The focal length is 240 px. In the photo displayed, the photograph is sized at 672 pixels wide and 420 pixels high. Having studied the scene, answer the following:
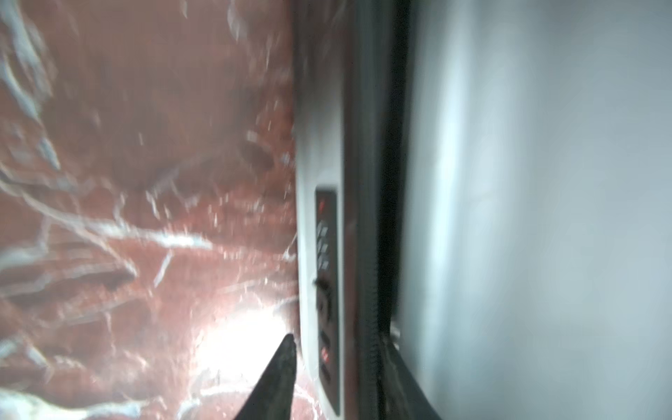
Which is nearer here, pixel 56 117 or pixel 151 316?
pixel 56 117

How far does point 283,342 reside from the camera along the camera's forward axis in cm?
8.5

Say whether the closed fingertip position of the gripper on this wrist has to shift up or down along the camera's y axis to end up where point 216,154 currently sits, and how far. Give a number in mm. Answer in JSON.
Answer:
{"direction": "up", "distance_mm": 85}

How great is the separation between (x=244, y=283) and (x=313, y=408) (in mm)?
126

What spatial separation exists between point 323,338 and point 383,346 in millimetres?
28

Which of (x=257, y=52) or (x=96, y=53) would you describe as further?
(x=257, y=52)

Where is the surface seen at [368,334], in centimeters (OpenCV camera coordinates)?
(1.2, 4.1, 8.3)

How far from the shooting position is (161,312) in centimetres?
15.3

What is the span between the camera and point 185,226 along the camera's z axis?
6.12 inches

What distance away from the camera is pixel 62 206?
5.10 inches

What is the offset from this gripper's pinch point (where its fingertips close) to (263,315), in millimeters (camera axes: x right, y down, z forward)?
(-55, 27, 86)

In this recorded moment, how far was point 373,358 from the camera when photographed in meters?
0.08

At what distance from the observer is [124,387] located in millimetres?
147

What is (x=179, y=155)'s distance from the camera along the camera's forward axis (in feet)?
0.50

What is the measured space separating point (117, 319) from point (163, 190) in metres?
0.08

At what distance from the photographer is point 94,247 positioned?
0.447ft

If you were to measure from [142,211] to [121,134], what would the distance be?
0.04m

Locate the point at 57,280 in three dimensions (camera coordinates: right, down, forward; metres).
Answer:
(-0.154, 0.037, 0.131)

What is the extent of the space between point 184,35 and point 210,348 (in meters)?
0.20

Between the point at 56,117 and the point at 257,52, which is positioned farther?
the point at 257,52

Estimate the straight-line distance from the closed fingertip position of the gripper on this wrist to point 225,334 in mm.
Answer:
115

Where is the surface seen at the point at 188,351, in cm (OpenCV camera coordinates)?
(-10.1, 9.2, 16.1)

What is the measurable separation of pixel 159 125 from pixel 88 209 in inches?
2.36

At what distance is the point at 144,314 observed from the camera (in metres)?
0.15
